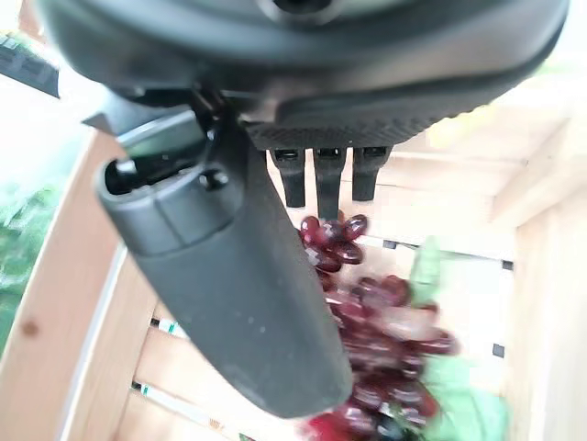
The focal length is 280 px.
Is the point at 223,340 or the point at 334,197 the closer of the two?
the point at 223,340

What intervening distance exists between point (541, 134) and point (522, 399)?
0.494ft

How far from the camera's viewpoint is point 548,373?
0.15 meters

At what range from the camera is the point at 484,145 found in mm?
141

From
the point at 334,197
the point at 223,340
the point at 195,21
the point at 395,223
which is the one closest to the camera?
the point at 195,21

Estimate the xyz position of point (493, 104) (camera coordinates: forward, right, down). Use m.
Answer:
(0.114, 0.084, -0.051)

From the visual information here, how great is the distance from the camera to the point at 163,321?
24.5cm

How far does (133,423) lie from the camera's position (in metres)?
0.23

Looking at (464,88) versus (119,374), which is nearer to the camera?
(464,88)

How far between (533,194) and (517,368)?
0.11 metres

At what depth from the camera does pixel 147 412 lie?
0.758ft

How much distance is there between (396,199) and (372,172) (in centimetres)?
10.4

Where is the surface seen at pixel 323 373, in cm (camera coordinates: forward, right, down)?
(7.8, 0.9, 4.1)

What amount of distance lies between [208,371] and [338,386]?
0.614 ft

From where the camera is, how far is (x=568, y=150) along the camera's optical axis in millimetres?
123

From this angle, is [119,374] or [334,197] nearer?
[334,197]

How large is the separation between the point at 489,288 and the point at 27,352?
0.28 metres

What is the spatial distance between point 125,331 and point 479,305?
0.26 meters

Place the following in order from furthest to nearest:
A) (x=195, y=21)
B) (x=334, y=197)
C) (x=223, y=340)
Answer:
(x=334, y=197) > (x=223, y=340) > (x=195, y=21)

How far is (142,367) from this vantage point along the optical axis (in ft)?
0.78

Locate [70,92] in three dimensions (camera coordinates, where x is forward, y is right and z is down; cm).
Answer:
(4.7, -3.8, -2.3)

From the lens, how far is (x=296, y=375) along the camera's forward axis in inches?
2.91

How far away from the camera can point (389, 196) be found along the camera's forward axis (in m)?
0.22
